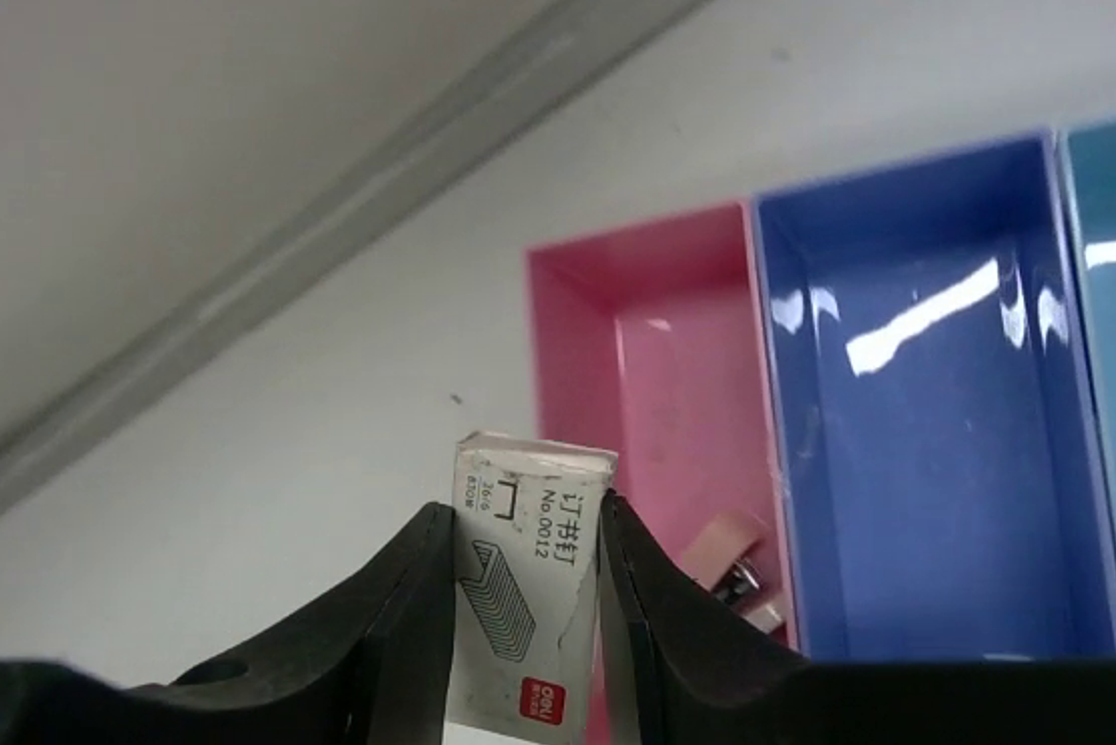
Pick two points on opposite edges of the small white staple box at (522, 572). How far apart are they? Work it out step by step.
Real size ≈ 4.9 cm
Opposite edges: (504, 733), (538, 442)
Size in the image = √((538 - 504)² + (733 - 442)²) = 293 px
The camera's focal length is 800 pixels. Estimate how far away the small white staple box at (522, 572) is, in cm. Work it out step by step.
Distance from the camera = focal length · real size / size in the image = 800 · 4.9 / 293 = 13.4 cm
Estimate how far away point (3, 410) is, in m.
0.49
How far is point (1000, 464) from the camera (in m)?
0.25
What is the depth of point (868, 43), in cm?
27.9
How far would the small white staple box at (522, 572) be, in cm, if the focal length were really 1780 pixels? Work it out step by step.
Distance from the camera = focal length · real size / size in the image = 1780 · 4.9 / 293 = 29.8 cm
